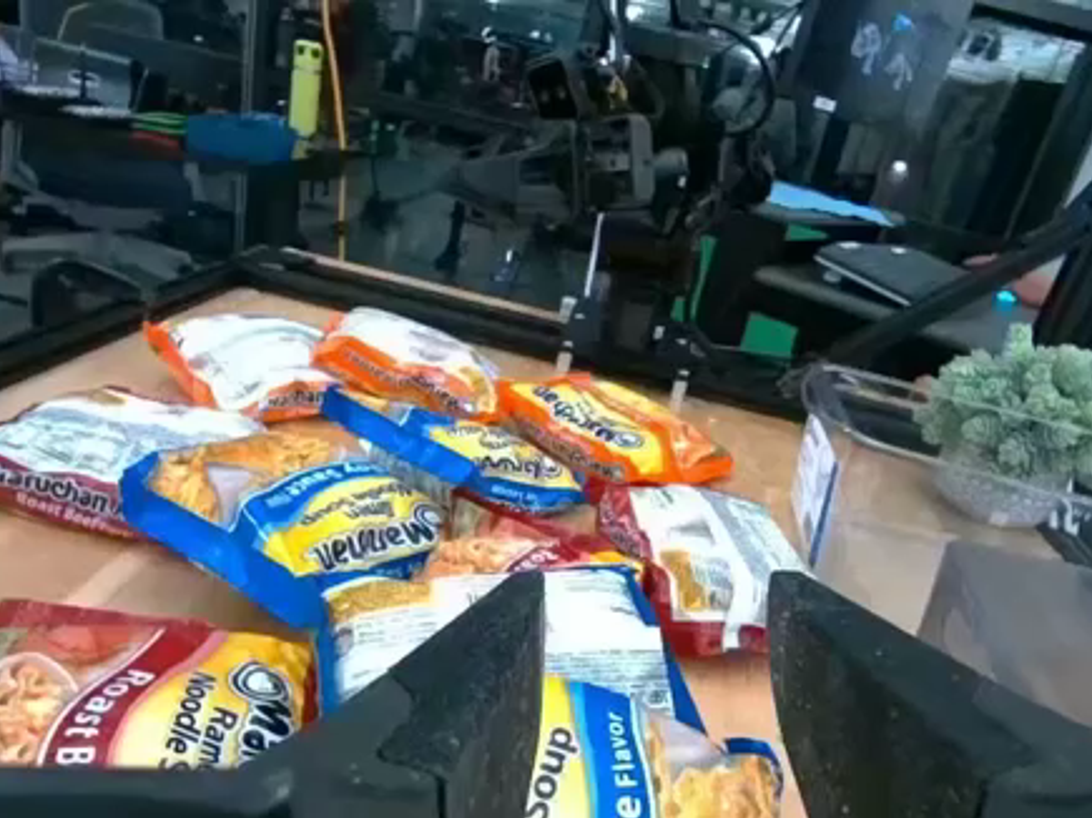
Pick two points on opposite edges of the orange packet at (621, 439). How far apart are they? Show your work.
Actual size ~ 15.2 cm
Edge pixels: (507, 382), (705, 481)
Apparent size = sqrt((705 - 507)**2 + (481 - 382)**2) = 221 px
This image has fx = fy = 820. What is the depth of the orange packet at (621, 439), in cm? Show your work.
Distance from the camera = focal length * actual size / apparent size = 820 * 15.2 / 221 = 56.4 cm
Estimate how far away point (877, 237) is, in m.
1.274
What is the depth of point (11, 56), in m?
2.030
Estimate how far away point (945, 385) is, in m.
0.610
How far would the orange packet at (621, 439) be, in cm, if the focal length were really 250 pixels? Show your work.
Distance from the camera = focal length * actual size / apparent size = 250 * 15.2 / 221 = 17.2 cm
